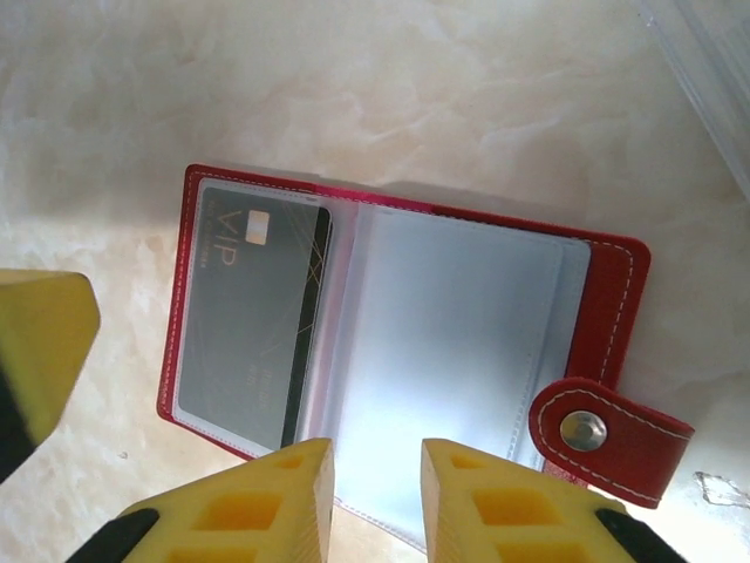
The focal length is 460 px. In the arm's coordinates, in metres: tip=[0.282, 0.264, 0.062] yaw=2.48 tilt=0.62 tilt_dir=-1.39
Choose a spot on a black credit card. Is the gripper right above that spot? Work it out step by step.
Black credit card: pixel (259, 246)
Where the gripper would land: (454, 397)
Offset right in the picture ≈ -0.066 m
Offset up in the picture ≈ 0.045 m
Picture right, in the arm's axes = (cos(yaw), sin(yaw)) = (cos(2.48), sin(2.48)) = (-0.789, 0.614)
Picture up, in the arm's axes = (-sin(yaw), cos(yaw)) = (-0.614, -0.789)
Move = offset right * picture right + offset up * picture up = -0.066 * (-0.789, 0.614) + 0.045 * (-0.614, -0.789) = (0.024, -0.076) m
Goal = tip + move = (0.282, 0.264) + (0.024, -0.076) = (0.306, 0.188) m
Length of the move = sqrt(0.024^2 + (-0.076)^2) = 0.080 m
Lined up (within 0.02 m)? 0.080 >= 0.02, so no
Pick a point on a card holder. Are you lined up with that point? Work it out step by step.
Card holder: pixel (584, 280)
Where the gripper would land: (454, 397)
Offset right in the picture ≈ 0.035 m
Offset up in the picture ≈ 0.035 m
Picture right, in the arm's axes = (cos(yaw), sin(yaw)) = (cos(2.48), sin(2.48)) = (-0.789, 0.614)
Picture up, in the arm's axes = (-sin(yaw), cos(yaw)) = (-0.614, -0.789)
Move = offset right * picture right + offset up * picture up = 0.035 * (-0.789, 0.614) + 0.035 * (-0.614, -0.789) = (-0.049, -0.006) m
Goal = tip + move = (0.282, 0.264) + (-0.049, -0.006) = (0.233, 0.258) m
Length of the move = sqrt((-0.049)^2 + (-0.006)^2) = 0.049 m
Lined up (within 0.02 m)? 0.049 >= 0.02, so no
